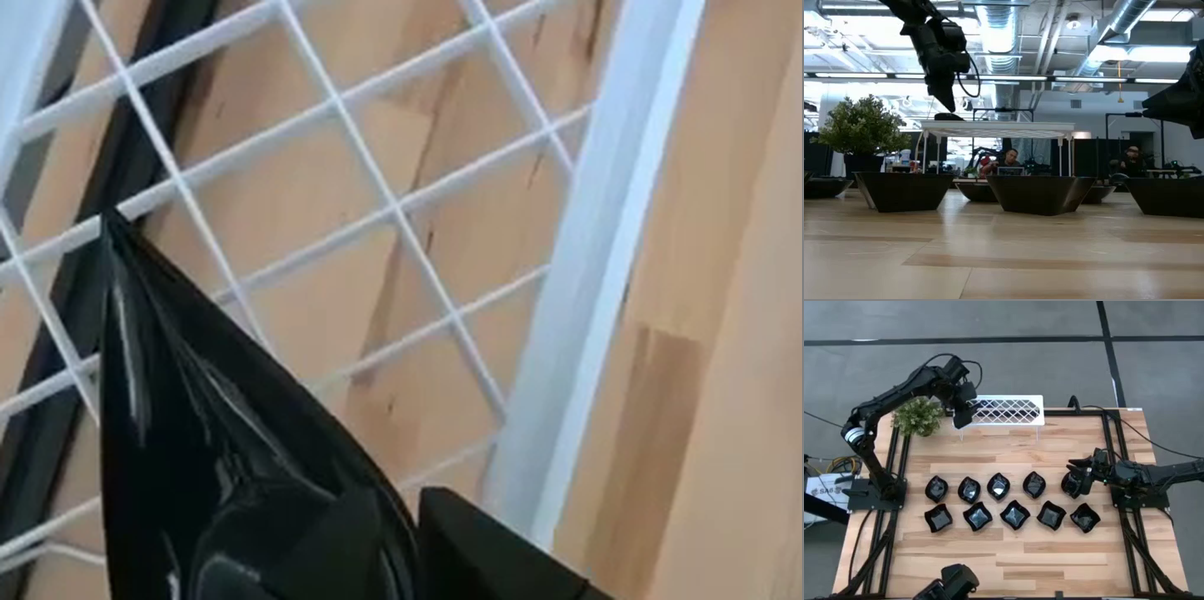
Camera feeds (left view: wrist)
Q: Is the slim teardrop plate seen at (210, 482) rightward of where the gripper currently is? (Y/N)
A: N
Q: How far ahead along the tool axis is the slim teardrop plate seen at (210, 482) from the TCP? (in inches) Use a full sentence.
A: In the pointing direction, the distance still to close between the jaws and the slim teardrop plate seen at (210, 482) is 0.7 inches.
